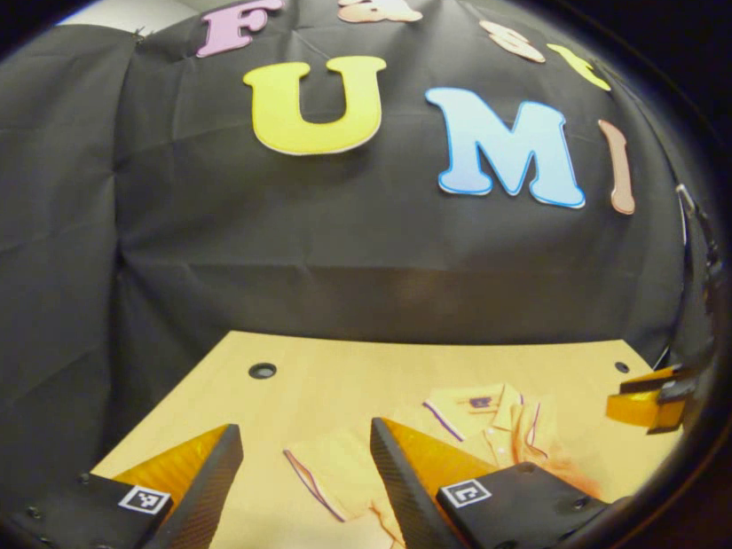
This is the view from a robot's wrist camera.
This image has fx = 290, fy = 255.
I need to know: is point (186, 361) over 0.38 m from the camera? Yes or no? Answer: Yes
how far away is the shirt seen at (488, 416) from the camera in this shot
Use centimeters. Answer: About 37.9 cm
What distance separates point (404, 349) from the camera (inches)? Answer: About 24.2 in
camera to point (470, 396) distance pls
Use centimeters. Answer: About 42.8 cm
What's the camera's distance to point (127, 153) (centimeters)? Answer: About 56.7 cm
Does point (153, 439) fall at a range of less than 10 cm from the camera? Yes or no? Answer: No
